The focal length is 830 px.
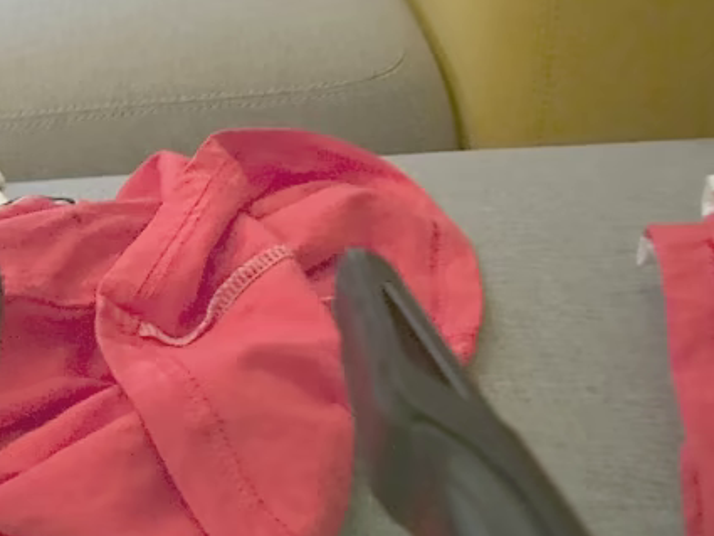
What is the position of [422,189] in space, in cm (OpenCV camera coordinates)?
(2.7, -3.5, 37.6)

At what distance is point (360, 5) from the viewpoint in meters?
0.64

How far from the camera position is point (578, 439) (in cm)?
25.5

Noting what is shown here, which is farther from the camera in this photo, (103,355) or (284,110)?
(284,110)

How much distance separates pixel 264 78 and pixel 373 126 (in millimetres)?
82

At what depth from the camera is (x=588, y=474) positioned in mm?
245

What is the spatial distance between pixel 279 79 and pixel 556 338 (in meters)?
0.33

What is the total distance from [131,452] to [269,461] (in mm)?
33

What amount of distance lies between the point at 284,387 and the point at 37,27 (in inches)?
18.96

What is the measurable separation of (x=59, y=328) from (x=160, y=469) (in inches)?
2.79

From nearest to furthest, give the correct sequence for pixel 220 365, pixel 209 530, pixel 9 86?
pixel 209 530
pixel 220 365
pixel 9 86

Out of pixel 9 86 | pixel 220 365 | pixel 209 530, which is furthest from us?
pixel 9 86

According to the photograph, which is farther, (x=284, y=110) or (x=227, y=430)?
(x=284, y=110)

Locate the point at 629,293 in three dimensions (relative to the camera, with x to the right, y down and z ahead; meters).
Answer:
(0.090, 0.008, 0.311)

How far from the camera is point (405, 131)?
59.4cm

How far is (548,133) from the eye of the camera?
55.7 cm

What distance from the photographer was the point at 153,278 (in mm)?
256

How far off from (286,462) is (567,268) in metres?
0.15

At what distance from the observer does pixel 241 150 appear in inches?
14.16

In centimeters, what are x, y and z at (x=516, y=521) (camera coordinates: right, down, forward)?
(1.3, 2.1, 7.5)

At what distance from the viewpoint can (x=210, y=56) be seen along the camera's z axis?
568mm

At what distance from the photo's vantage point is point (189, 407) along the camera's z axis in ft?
0.66
